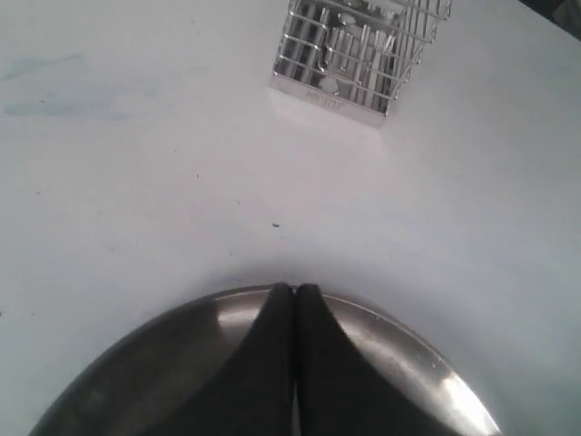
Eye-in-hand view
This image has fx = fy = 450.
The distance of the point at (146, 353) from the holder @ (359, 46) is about 324 millimetres.
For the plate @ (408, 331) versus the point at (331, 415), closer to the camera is the point at (331, 415).
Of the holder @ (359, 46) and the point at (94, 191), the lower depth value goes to the point at (94, 191).
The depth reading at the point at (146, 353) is 222 millimetres.
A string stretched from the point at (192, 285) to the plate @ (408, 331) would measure 127 millimetres.
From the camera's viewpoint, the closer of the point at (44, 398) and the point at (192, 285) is the point at (44, 398).
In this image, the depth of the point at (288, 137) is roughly 336 millimetres.
